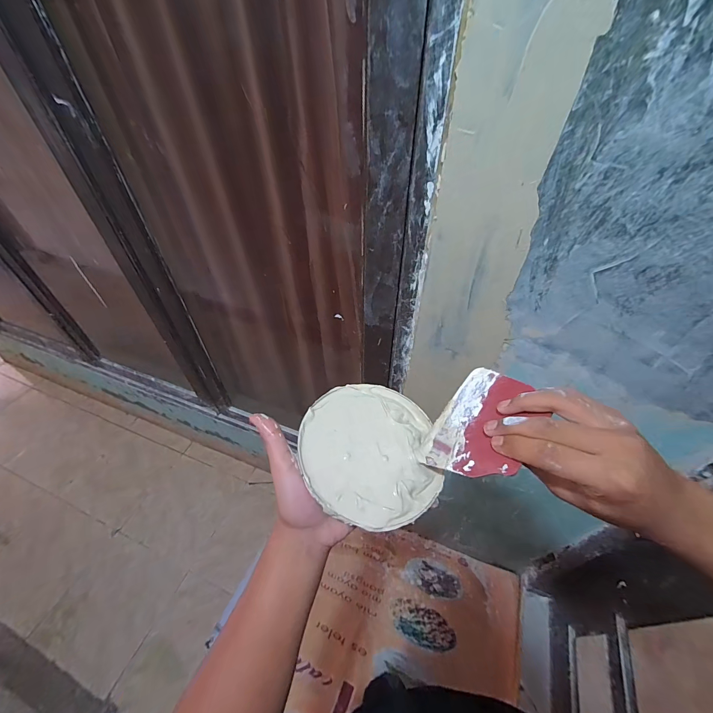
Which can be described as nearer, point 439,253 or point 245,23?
point 439,253

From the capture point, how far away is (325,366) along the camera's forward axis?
1308 mm

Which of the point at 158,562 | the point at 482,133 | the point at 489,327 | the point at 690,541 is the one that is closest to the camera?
the point at 690,541

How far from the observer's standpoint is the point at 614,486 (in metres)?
0.21

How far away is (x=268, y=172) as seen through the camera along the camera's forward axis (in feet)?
2.50

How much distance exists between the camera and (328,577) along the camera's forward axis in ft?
4.12

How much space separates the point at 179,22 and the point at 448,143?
68.4cm

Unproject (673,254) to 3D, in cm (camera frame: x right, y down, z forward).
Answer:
(40.0, -12.9, 40.4)

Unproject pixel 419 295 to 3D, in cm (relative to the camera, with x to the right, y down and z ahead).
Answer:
(11.6, -11.3, 58.9)

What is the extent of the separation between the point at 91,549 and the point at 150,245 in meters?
1.29

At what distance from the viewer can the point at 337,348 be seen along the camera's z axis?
4.069 feet

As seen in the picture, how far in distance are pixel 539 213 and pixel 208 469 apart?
1.61 metres

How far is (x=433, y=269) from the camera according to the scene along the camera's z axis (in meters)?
0.54

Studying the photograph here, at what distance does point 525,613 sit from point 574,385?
3.444 feet

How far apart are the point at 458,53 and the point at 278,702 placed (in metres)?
0.67

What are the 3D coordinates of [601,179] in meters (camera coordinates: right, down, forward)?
(0.292, -0.211, 0.382)

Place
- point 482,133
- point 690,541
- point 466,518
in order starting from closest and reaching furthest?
point 690,541 < point 482,133 < point 466,518

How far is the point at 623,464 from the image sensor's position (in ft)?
0.71

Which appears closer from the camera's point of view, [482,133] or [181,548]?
[482,133]

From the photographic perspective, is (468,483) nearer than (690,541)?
No

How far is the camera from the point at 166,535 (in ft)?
4.48

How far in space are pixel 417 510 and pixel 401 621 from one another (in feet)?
3.89

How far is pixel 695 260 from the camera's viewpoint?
15.71 inches
